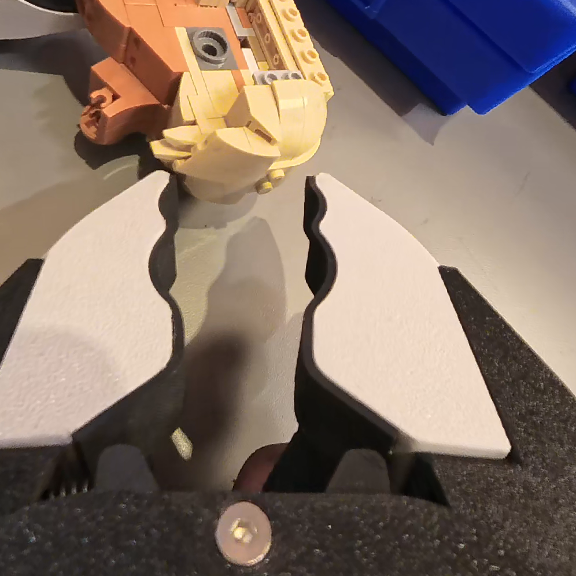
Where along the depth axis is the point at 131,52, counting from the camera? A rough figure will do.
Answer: 0.12 m.
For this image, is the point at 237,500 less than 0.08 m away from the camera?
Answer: Yes.
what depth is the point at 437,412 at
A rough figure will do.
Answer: 0.07 m.
